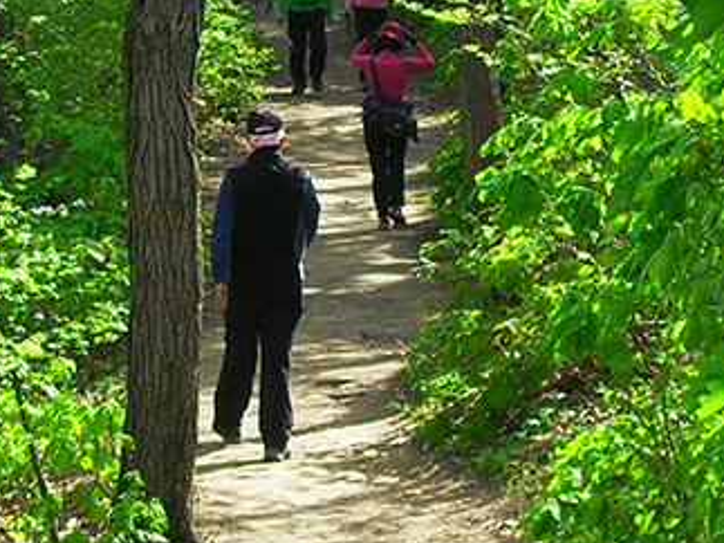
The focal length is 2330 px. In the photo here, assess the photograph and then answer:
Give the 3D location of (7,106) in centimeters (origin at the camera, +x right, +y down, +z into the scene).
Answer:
(-344, -160, 2248)

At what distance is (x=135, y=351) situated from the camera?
10910 mm

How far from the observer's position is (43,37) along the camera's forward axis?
21292 mm

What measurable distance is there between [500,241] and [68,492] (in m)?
2.49

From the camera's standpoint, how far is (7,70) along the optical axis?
72.2 feet

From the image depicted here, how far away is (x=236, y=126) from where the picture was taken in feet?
80.9

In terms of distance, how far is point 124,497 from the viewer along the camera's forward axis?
9945 millimetres

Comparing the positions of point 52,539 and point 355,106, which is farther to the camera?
point 355,106

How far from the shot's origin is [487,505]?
11769mm

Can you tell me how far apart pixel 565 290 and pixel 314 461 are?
18.1ft

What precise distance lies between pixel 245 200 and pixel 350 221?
8.76 metres

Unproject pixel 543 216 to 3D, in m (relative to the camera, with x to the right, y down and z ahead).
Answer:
(0.70, -0.21, 9.02)

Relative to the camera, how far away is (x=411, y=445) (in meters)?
13.4

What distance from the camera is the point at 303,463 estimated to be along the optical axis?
12910 mm

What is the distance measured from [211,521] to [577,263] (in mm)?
2414

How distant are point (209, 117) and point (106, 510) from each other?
12.7 metres

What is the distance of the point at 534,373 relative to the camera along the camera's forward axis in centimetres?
1273

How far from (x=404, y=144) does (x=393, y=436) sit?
19.5ft

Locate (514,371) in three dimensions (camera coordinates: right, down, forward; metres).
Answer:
(0.85, 0.55, 12.97)
